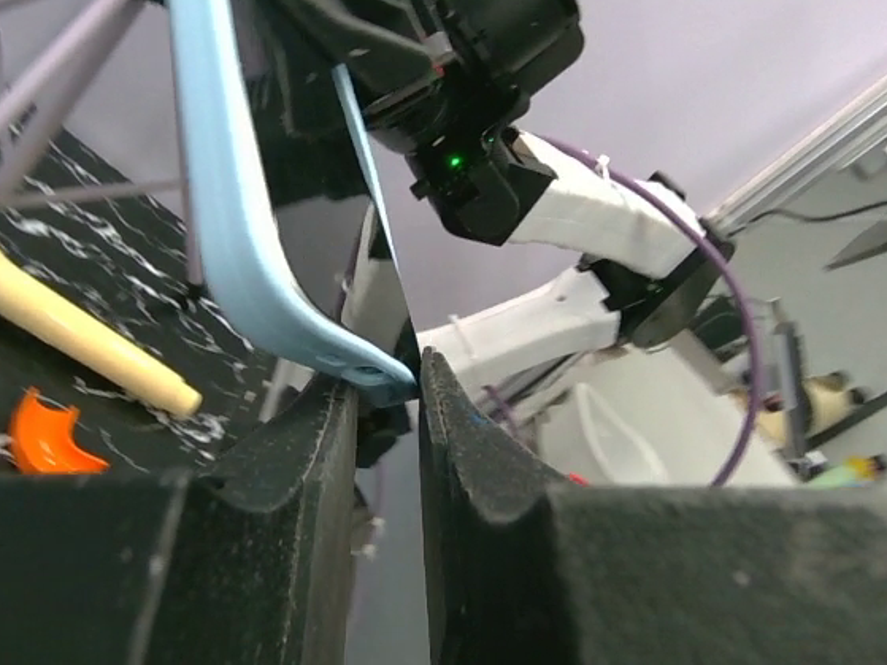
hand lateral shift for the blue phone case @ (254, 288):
Left by 1.8 centimetres.
